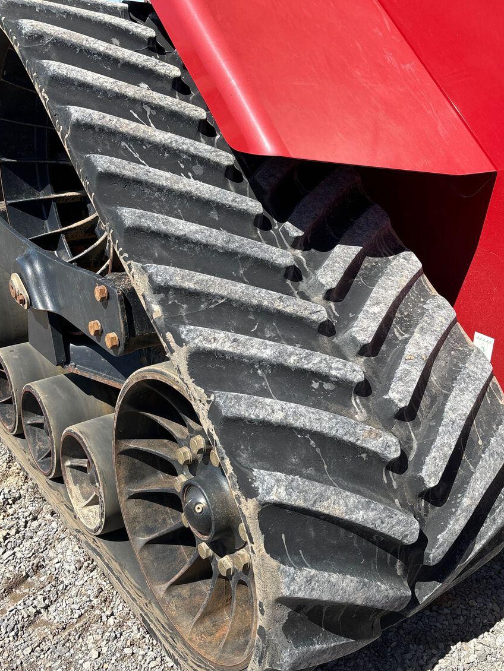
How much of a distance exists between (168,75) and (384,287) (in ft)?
2.63

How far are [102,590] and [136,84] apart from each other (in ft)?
4.98

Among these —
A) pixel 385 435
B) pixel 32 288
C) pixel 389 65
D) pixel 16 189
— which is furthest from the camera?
pixel 16 189

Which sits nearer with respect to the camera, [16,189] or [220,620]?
[220,620]

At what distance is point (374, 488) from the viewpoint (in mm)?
1493

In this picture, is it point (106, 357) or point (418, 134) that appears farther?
point (106, 357)

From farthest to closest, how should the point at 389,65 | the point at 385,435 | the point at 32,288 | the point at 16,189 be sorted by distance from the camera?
the point at 16,189
the point at 32,288
the point at 389,65
the point at 385,435

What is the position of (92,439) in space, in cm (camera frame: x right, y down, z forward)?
(-49, 32, 226)

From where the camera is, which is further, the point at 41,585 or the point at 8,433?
the point at 8,433

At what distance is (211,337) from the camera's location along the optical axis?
148cm

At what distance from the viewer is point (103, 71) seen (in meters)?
1.87

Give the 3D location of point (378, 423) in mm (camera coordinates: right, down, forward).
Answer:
(270, 188, 1566)

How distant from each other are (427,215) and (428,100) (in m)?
0.32

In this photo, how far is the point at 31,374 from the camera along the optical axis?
108 inches

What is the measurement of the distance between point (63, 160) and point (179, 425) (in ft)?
4.32

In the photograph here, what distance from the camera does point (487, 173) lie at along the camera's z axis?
1.83 metres

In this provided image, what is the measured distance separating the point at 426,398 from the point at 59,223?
1.64 metres

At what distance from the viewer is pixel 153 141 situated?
68.1 inches

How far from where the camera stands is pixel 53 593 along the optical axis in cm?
230

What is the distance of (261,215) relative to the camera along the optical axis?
1744 mm

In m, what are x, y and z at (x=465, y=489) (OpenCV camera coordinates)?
(0.46, 0.33, 1.60)

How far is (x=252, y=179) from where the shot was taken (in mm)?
1814

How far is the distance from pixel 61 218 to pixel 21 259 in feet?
1.83
